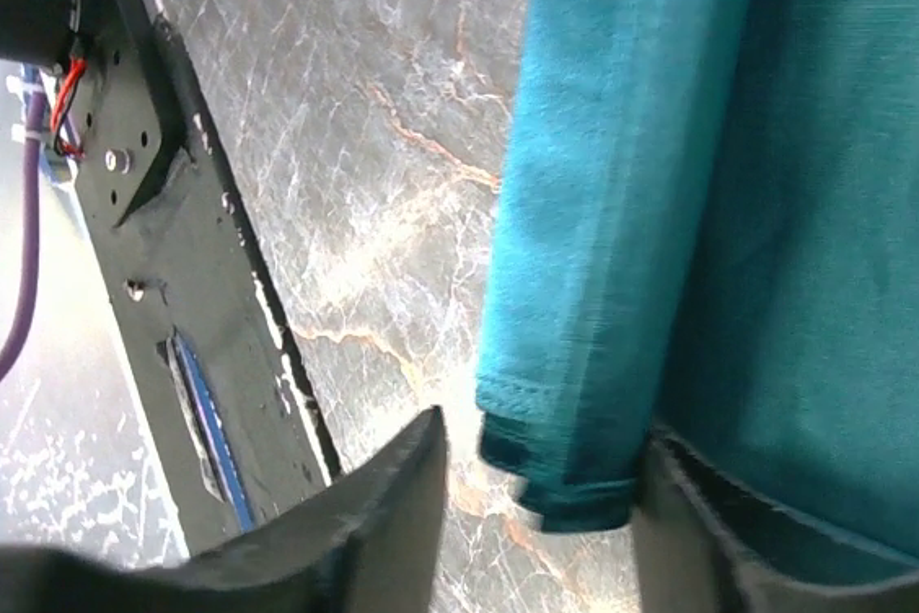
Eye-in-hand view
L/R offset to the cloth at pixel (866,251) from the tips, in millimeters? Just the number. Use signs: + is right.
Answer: 57
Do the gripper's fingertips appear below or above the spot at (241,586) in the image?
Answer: above
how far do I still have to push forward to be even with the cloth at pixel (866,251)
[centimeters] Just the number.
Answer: 0.7
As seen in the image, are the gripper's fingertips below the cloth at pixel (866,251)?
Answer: yes
